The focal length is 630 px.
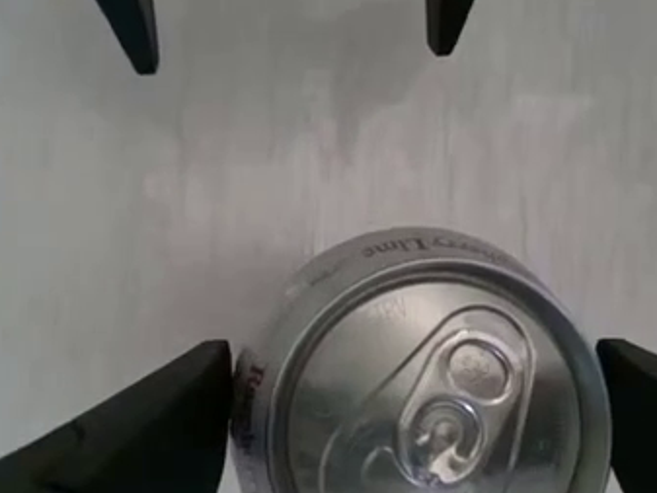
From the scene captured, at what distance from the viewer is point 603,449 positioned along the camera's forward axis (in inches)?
3.72

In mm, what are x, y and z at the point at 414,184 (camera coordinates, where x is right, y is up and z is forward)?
(30, 22, 219)

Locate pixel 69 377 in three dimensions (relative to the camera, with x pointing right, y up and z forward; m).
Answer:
(-0.082, -0.042, 0.204)

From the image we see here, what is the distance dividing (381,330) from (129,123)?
14.8 cm

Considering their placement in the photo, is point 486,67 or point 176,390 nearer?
point 176,390

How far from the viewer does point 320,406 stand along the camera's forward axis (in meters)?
0.092

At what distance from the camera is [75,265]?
0.676 feet

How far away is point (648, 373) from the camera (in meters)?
0.090

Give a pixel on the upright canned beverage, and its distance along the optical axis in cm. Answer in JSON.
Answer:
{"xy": [416, 429], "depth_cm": 9.1}

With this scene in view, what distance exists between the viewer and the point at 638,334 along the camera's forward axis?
225 millimetres

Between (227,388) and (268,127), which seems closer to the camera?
(227,388)

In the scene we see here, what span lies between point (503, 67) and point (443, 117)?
3.0 cm

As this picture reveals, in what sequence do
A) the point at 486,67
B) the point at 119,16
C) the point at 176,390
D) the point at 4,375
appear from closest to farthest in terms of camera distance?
the point at 176,390 → the point at 119,16 → the point at 4,375 → the point at 486,67

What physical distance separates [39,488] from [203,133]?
6.50 inches

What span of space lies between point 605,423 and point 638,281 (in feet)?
0.494

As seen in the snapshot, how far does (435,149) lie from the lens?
0.221 metres

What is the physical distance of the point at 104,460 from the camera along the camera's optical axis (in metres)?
0.065

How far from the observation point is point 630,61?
0.231 m
